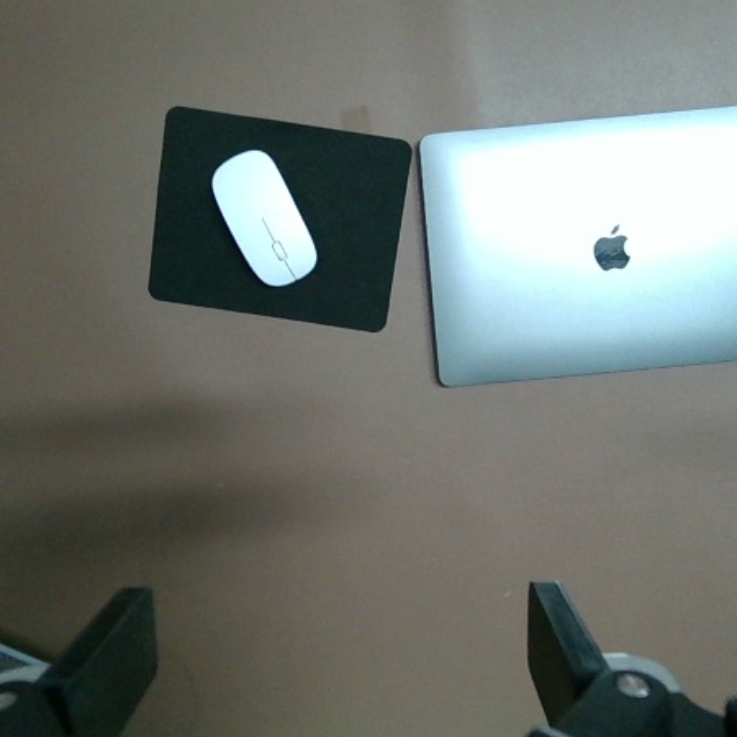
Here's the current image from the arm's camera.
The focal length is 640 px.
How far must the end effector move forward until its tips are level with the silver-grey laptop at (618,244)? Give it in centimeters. 37.8
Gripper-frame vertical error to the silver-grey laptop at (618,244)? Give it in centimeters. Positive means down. -12.5
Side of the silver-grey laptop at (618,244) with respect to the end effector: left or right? right
